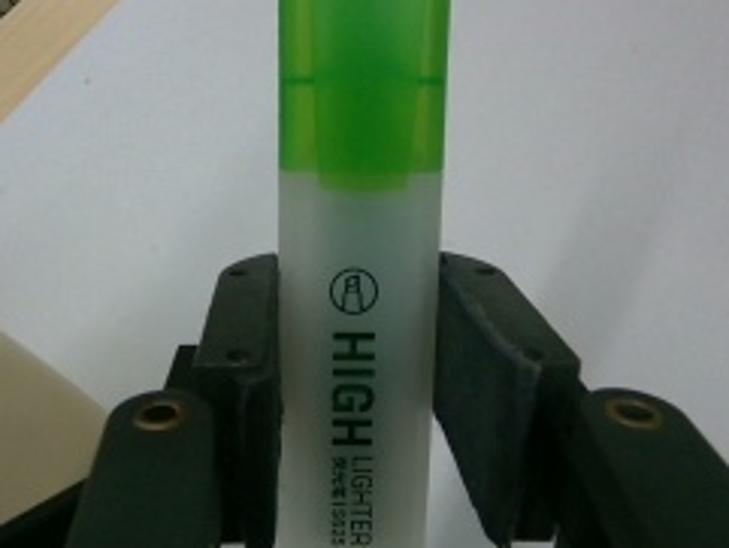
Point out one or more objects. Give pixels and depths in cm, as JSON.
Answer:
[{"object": "highlighter", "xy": [358, 277], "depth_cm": 8.7}]

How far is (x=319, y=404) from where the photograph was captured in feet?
0.298

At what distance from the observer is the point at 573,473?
72mm

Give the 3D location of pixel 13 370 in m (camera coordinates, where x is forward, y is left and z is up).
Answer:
(0.143, 0.080, -0.022)

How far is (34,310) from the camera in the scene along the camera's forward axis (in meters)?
0.234

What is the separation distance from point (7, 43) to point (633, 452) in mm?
405

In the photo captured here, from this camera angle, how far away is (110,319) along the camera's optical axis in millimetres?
228

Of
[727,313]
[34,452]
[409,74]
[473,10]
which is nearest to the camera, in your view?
[409,74]

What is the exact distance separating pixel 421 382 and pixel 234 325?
30 millimetres

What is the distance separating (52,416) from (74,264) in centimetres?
9.8

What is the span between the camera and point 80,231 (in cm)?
25.1

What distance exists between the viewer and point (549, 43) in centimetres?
26.8

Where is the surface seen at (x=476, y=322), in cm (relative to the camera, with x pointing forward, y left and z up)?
(8.4, -1.4, -0.6)

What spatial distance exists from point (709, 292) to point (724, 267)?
1.0 cm

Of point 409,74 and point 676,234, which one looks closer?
point 409,74

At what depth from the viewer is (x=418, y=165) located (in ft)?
0.278

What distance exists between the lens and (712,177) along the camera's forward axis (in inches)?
8.90

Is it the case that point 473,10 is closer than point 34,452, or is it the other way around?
point 34,452
